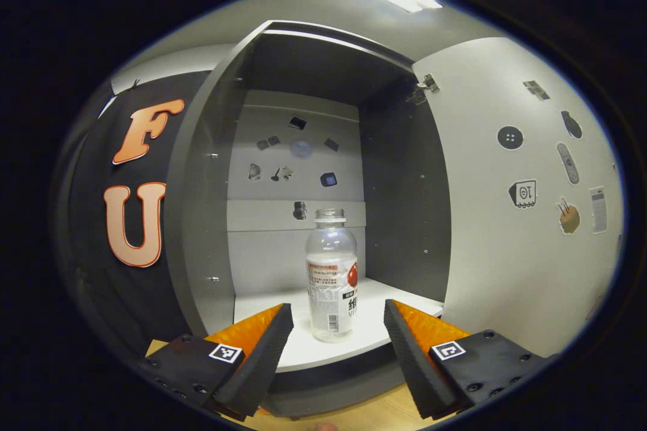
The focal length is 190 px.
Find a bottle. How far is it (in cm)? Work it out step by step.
Location: (332, 246)
Edges: (308, 276), (357, 274)
Span in the image = √((357 - 308)² + (276 - 274)²) = 49 px
Actual span ≈ 5.6 cm
Distance from the camera = focal length × actual span / span in the image = 190 × 5.6 / 49 = 21.7 cm
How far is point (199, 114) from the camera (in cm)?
10.0
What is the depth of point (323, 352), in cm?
18.2
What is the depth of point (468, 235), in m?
0.241
